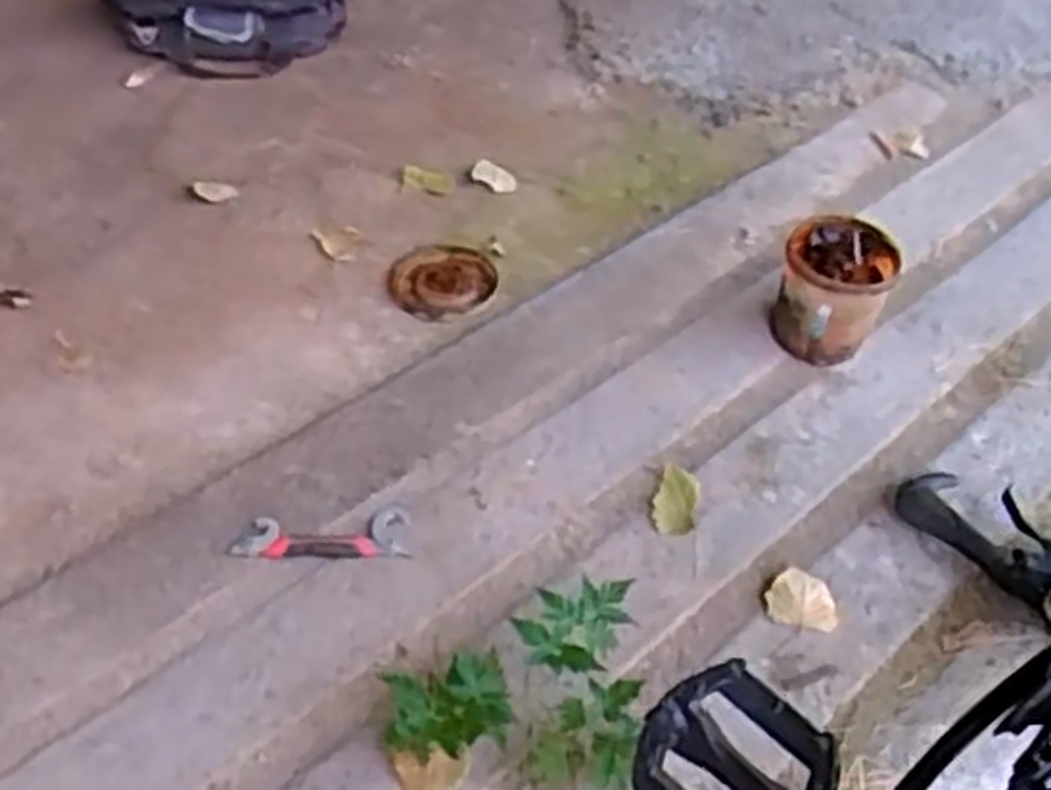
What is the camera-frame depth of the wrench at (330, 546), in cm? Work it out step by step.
Edge pixels: (228, 549), (402, 543)
Real size across the view ≈ 16.7 cm
Size in pixels = √((402 - 228)² + (549 - 543)²) = 174 px
Focal length ≈ 1120 px
Depth = focal length × real size / size in pixels = 1120 × 16.7 / 174 = 107.5 cm
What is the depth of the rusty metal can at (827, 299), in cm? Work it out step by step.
Edge pixels: (864, 220), (796, 357)
Real size across the view ≈ 17.4 cm
Size in pixels = √((864 - 796)² + (357 - 220)²) = 153 px
Depth = focal length × real size / size in pixels = 1120 × 17.4 / 153 = 127.4 cm
